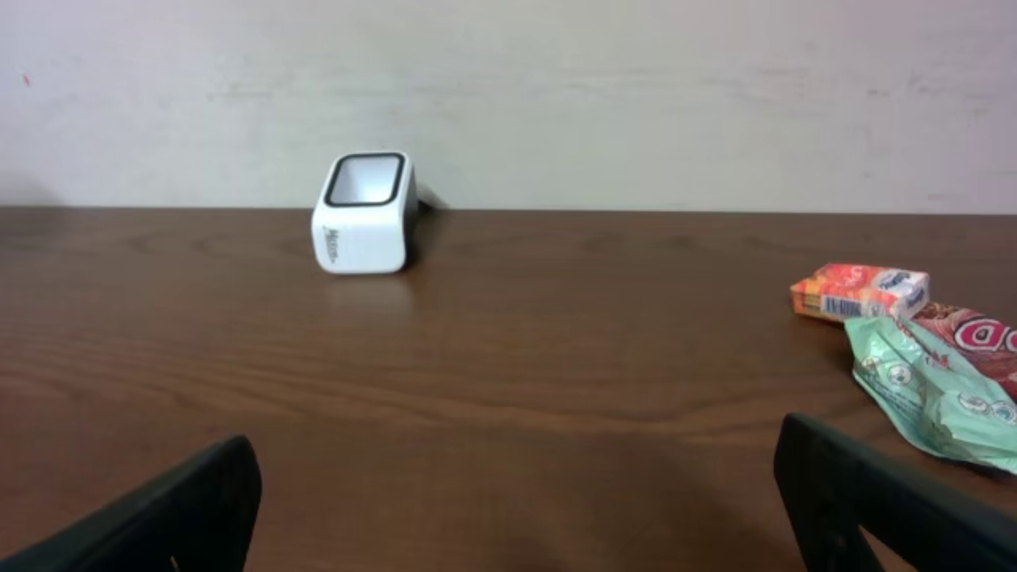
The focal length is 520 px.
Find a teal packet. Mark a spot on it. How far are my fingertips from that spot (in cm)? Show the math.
Where the fingertips would meet: at (502, 473), depth ~ 9.5 cm
Teal packet: at (930, 390), depth ~ 28.3 cm
Forward = object depth - fingertip depth = 28.3 - 9.5 = 18.8 cm
Right of the fingertips ~ 23.7 cm
Down from the fingertips ~ 2.4 cm
Distance = sqrt(forward**2 + right**2 + down**2) = sqrt(18.8**2 + 23.7**2 + 2.4**2) = 30.3 cm
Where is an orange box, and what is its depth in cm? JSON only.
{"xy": [858, 293], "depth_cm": 36.8}
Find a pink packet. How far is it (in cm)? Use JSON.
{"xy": [973, 337], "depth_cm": 32.9}
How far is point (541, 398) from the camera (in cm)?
34.5
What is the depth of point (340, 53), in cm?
54.3
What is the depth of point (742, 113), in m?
0.522
